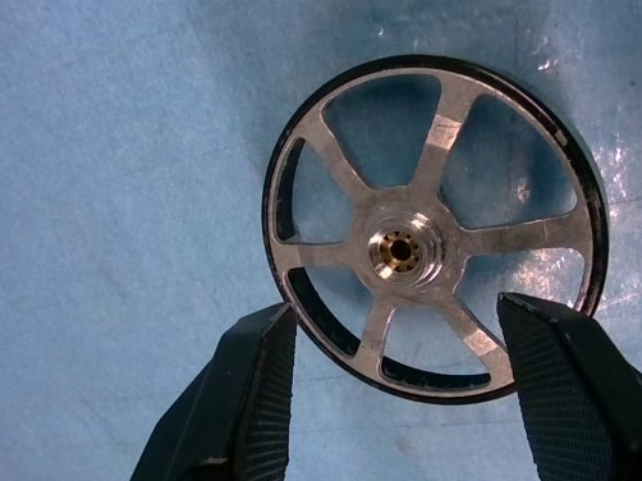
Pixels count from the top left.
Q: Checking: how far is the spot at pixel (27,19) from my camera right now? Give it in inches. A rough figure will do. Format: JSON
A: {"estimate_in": 6}
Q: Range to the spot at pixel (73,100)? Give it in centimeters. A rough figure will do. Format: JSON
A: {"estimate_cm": 16}
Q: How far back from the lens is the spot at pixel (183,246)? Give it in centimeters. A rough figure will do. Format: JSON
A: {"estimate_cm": 17}
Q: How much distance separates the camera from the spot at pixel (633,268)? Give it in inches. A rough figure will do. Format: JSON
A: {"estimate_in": 5}
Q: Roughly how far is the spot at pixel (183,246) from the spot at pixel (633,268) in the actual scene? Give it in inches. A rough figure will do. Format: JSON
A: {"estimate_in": 5}
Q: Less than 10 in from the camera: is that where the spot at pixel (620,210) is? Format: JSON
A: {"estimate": true}
